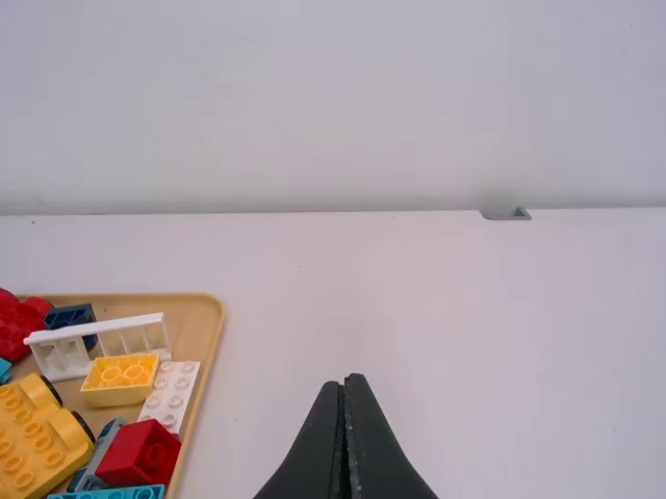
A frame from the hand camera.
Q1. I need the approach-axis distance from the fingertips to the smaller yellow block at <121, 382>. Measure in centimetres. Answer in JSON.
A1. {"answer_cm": 15.4}

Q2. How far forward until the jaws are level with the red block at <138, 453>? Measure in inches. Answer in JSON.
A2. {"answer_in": 3.6}

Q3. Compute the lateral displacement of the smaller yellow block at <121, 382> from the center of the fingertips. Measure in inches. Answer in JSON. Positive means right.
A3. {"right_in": -6.4}

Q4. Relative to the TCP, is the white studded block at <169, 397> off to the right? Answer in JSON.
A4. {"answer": false}

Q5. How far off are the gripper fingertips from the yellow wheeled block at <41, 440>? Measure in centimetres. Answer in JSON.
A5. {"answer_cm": 26.5}

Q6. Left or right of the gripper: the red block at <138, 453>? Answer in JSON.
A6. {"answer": "left"}

